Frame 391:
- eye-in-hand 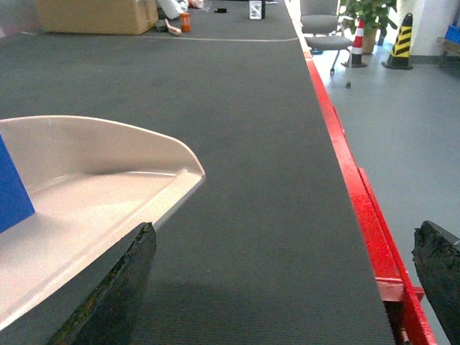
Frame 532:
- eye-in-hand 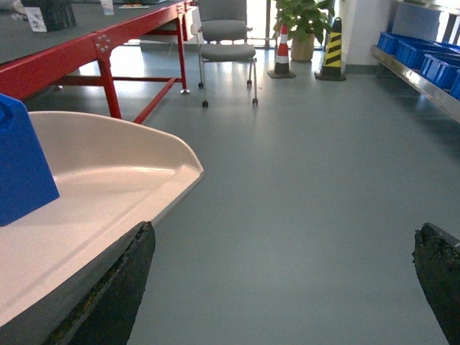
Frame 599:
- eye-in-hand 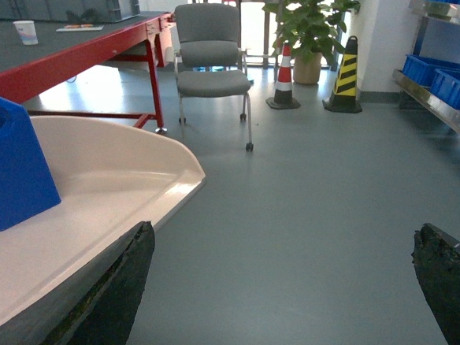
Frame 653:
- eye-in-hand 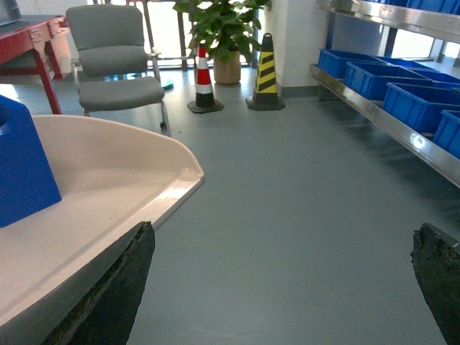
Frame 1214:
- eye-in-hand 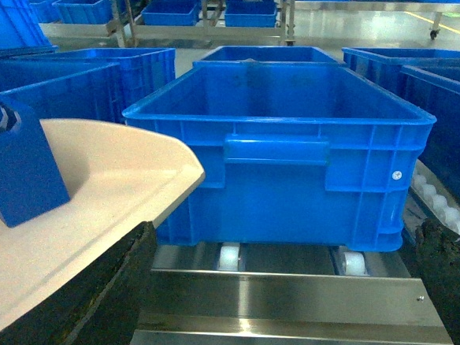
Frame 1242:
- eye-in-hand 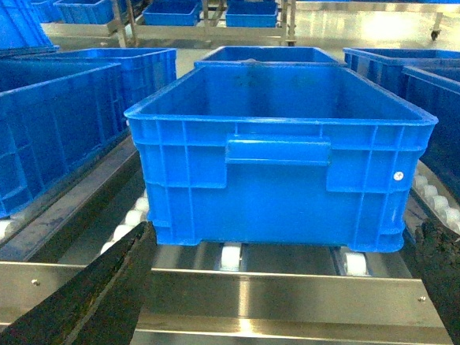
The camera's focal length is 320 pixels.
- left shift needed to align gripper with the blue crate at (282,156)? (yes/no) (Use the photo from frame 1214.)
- No
